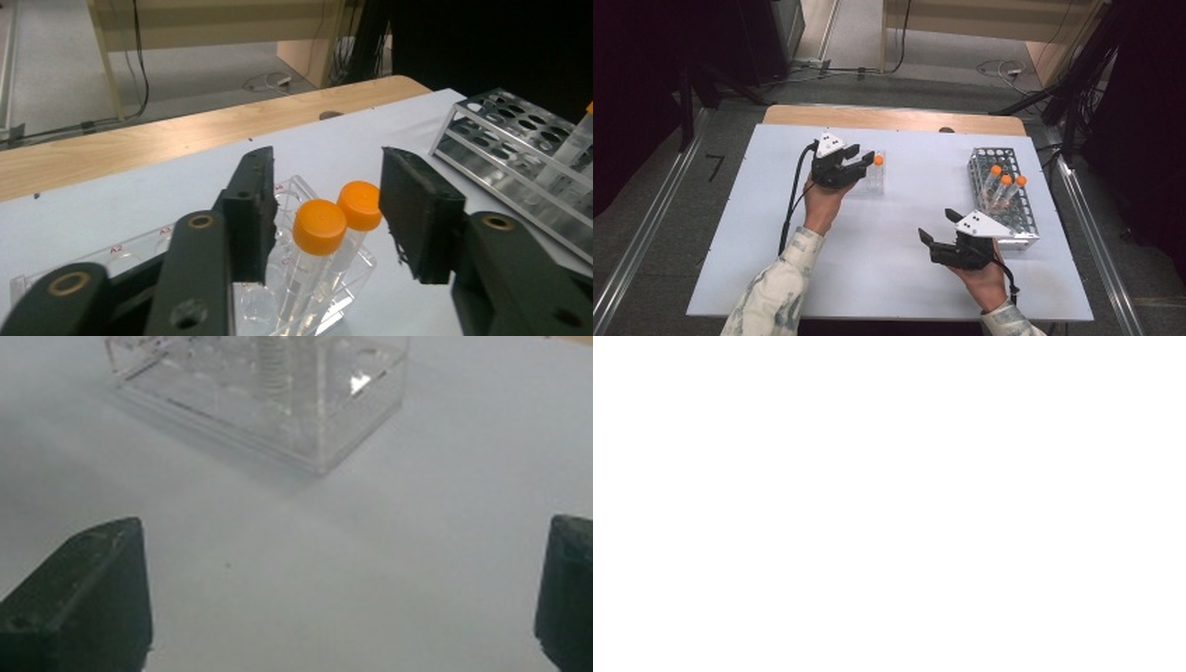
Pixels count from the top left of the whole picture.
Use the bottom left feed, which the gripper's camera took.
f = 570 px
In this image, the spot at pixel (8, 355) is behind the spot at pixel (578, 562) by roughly 30 cm.
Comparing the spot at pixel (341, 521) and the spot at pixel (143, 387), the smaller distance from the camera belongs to the spot at pixel (341, 521).
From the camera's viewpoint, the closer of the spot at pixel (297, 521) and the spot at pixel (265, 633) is the spot at pixel (265, 633).
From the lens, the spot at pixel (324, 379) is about 26 cm away.
